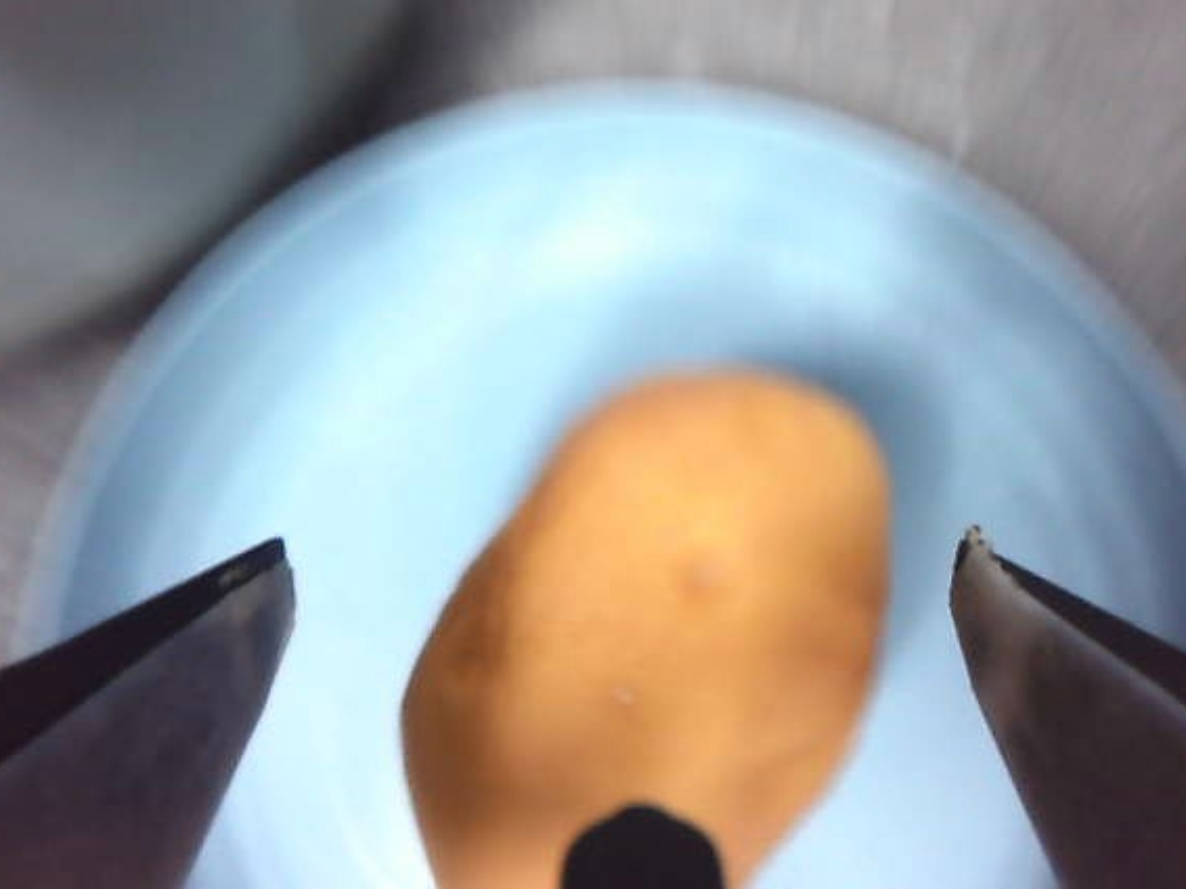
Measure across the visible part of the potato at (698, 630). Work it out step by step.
Physical size ≈ 6.3 cm
Opposite edges: (434, 630), (879, 630)
Size in pixels = 879 - 434 = 445 px
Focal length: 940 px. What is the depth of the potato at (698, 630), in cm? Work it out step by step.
Distance = focal length · physical size / size in pixels = 940 · 6.3 / 445 = 13.3 cm
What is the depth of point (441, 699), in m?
0.130
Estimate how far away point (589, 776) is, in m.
0.121
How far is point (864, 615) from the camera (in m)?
0.128
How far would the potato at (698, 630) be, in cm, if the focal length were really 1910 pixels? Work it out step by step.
Distance = focal length · physical size / size in pixels = 1910 · 6.3 / 445 = 27.0 cm
